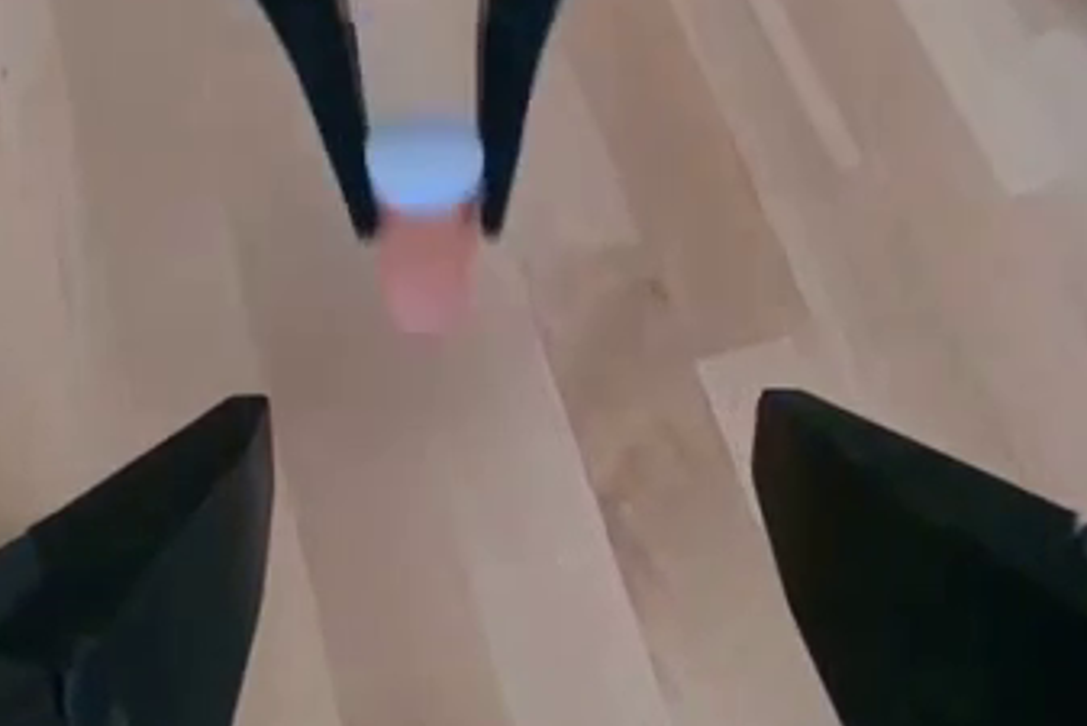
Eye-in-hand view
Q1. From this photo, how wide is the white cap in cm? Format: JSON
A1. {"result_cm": 2.5}

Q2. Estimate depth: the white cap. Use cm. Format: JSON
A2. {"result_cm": 23.5}

